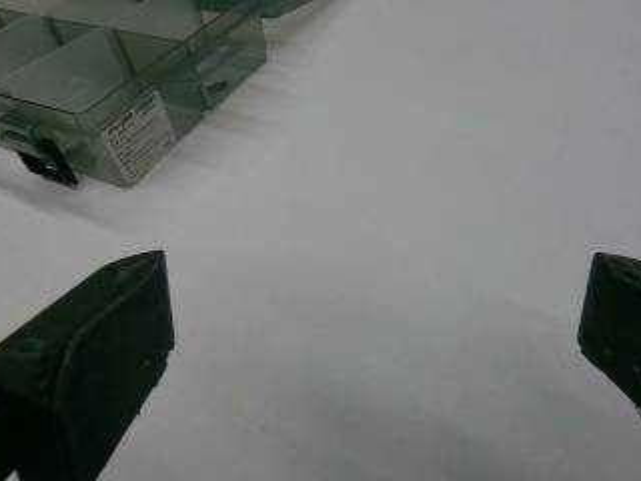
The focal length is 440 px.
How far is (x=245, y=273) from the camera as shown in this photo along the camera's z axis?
0.164 meters

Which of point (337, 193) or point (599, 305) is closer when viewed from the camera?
point (599, 305)

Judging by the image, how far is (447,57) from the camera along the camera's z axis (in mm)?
252

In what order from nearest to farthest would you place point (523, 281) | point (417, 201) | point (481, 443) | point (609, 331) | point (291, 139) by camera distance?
point (609, 331)
point (481, 443)
point (523, 281)
point (417, 201)
point (291, 139)

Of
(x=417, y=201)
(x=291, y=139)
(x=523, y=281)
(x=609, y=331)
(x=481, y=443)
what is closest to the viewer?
(x=609, y=331)

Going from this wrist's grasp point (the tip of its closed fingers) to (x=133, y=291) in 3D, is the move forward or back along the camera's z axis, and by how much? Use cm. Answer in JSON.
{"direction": "back", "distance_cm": 4.0}

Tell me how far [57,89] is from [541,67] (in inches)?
9.76

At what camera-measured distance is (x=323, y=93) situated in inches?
9.40

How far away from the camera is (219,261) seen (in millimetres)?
169

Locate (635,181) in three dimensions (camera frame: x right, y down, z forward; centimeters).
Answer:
(13.1, -2.5, 17.5)

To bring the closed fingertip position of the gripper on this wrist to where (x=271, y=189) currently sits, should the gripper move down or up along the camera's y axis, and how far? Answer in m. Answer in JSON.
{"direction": "up", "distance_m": 0.029}

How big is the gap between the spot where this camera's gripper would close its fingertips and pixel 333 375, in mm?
43

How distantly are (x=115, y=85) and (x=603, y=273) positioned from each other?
237mm

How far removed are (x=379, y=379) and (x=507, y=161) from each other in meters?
0.116

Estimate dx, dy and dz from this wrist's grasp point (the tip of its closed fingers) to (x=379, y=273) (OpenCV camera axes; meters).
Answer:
(0.009, 0.006, 0.046)

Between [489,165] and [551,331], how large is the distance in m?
0.081

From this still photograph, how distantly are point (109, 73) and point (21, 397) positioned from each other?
0.212 m

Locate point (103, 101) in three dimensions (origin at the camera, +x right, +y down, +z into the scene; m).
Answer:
(-0.085, -0.055, 0.173)

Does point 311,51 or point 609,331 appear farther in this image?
point 311,51

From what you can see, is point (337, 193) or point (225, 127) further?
point (225, 127)

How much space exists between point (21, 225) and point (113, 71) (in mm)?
91

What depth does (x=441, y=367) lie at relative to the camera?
13.3 centimetres

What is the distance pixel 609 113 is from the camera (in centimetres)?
20.5

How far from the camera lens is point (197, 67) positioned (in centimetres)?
21.1

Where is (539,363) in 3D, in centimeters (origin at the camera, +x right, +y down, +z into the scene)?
(6.7, 3.8, 13.1)

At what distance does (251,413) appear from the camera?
0.130 meters

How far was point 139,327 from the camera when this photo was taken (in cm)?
7.3
